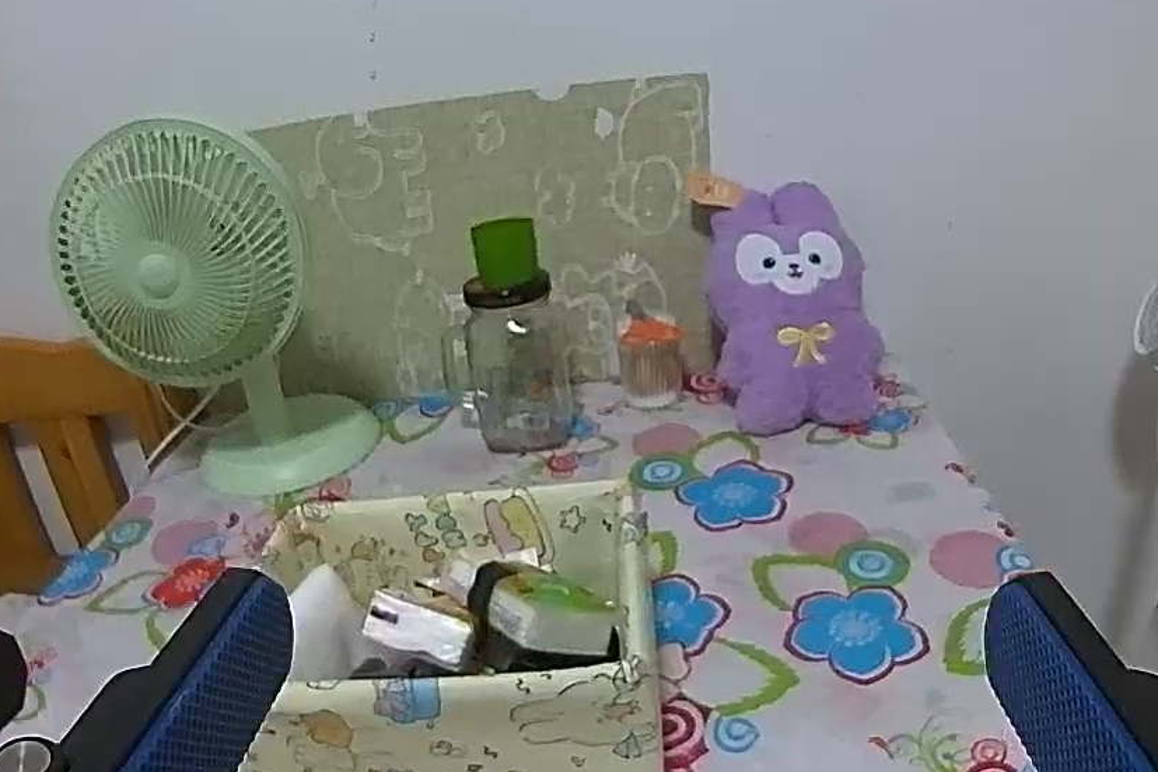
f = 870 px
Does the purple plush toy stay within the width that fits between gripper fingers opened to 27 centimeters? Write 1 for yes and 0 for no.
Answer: 1
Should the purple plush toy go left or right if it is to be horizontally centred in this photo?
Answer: left
